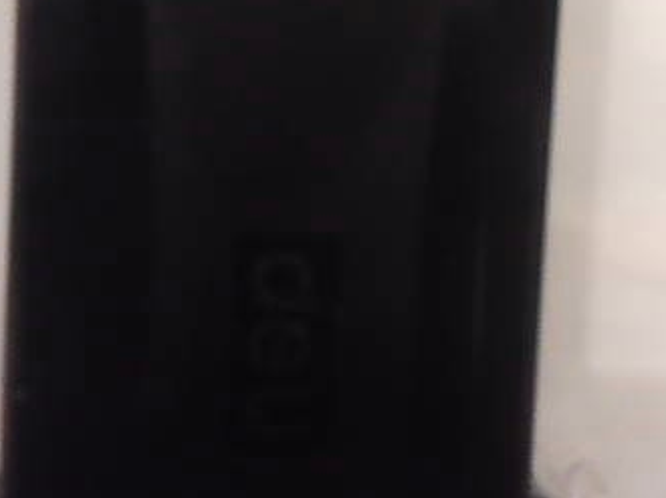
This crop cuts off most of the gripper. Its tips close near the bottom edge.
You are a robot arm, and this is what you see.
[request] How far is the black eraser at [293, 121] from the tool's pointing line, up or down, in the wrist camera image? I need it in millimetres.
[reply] Up: 41 millimetres
